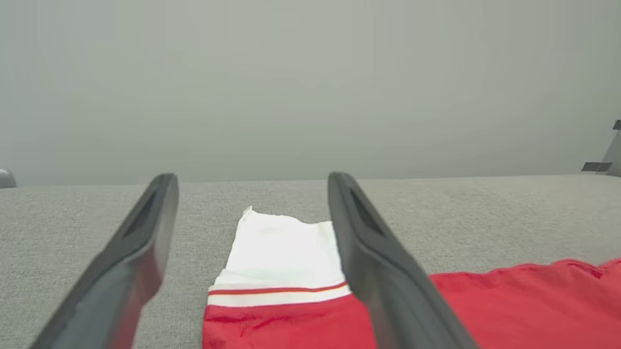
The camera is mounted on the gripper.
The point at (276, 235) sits 14 inches from the camera.
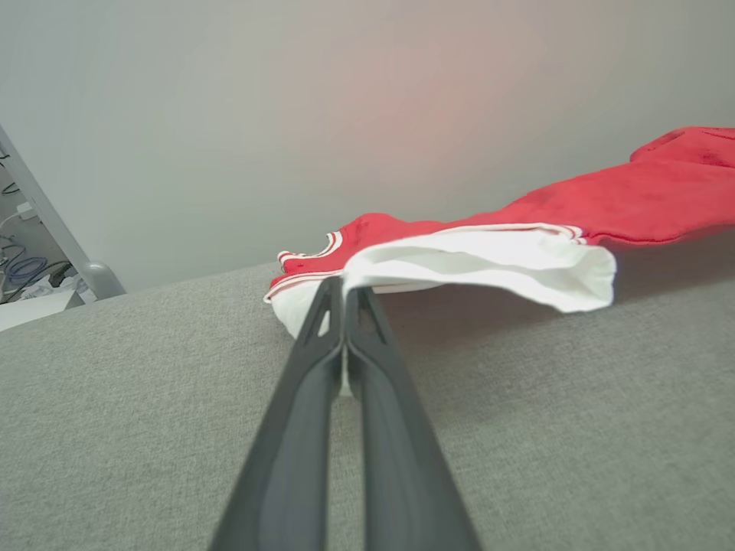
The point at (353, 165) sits 20 inches from the camera.
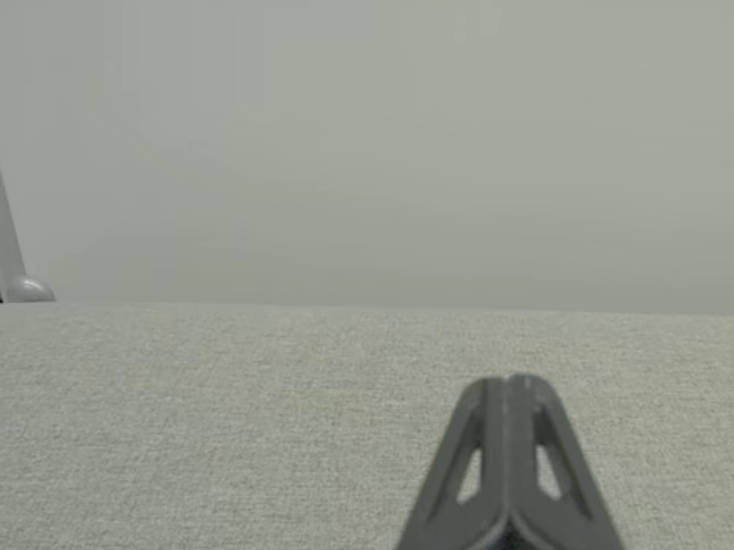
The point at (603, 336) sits 17 inches from the camera.
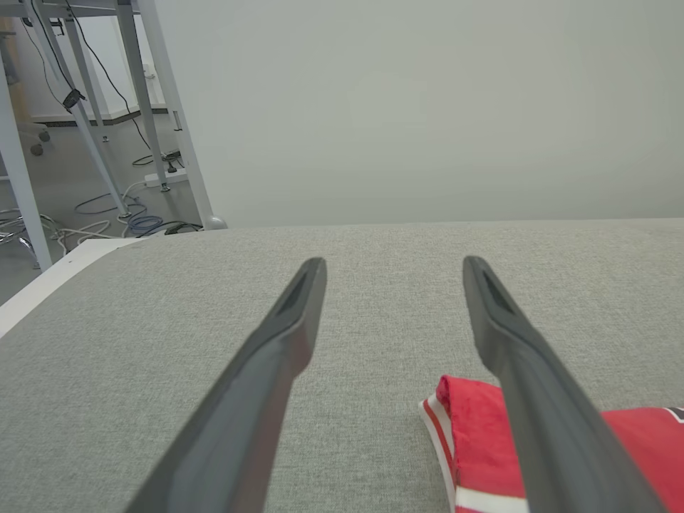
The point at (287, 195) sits 28 inches from the camera.
